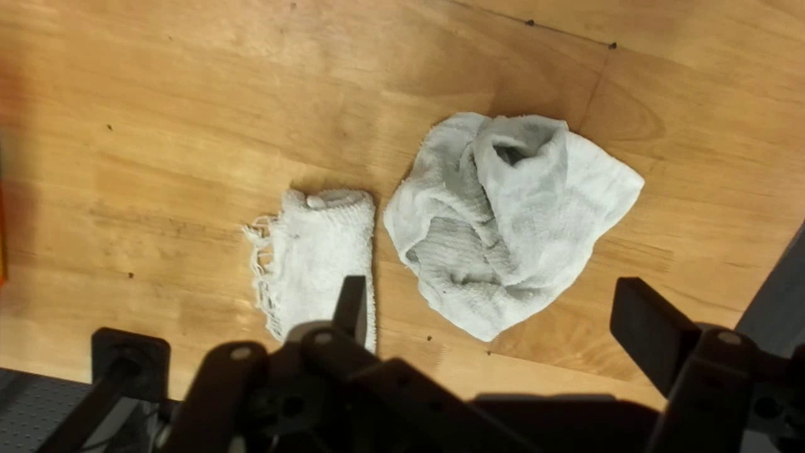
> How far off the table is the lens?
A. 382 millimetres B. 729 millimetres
A. 382 millimetres
